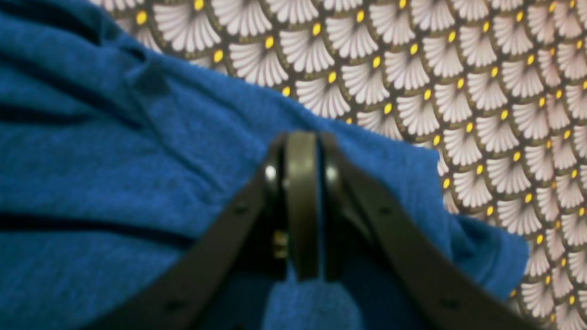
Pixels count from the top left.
How far is the surface at 231,171 from the surface at 392,245?

Approximately 4.5 inches.

Where along the depth axis is the surface at 392,245, counting from the camera?

Somewhere near 2.8 inches.

Is the distance from the camera to the surface at 410,262 smaller than the distance from the camera to the surface at 423,192? Answer yes or no.

Yes.

Of the surface at 439,237 and the surface at 18,65, which one is farther from the camera?

The surface at 439,237, I'd say.

